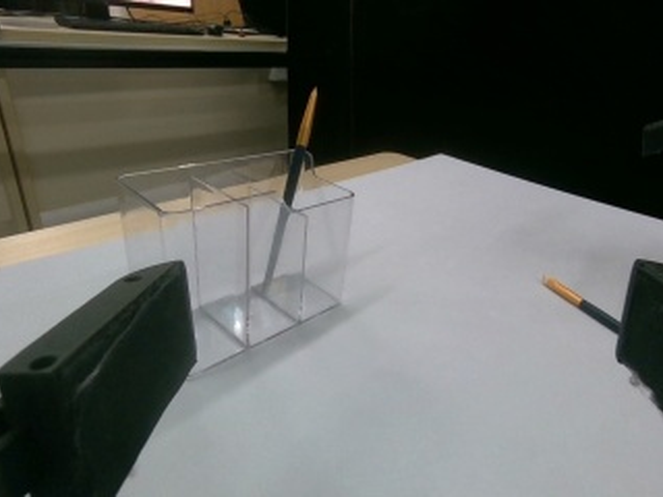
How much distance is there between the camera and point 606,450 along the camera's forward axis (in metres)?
0.229

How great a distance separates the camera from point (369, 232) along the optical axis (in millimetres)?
444

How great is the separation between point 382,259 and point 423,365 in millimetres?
134

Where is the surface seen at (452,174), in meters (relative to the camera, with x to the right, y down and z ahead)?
(0.175, -0.106, 0.636)

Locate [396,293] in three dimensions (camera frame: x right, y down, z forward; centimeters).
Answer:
(5.2, 3.5, 35.0)

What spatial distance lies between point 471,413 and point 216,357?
5.81 inches

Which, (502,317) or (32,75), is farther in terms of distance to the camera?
(32,75)

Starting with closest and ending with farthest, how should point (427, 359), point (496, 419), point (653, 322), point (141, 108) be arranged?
1. point (653, 322)
2. point (496, 419)
3. point (427, 359)
4. point (141, 108)

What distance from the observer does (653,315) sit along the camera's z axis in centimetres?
7.3

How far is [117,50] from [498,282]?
982 millimetres

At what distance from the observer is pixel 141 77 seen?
1.478m

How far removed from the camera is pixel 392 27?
1505mm

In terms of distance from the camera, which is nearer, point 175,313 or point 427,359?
point 175,313

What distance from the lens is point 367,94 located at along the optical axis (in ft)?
5.381

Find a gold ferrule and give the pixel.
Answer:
[305, 129]

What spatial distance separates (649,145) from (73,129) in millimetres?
1483

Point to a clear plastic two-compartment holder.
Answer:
[231,243]

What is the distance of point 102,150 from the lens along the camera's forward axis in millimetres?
1472

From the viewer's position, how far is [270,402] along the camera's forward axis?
244 mm
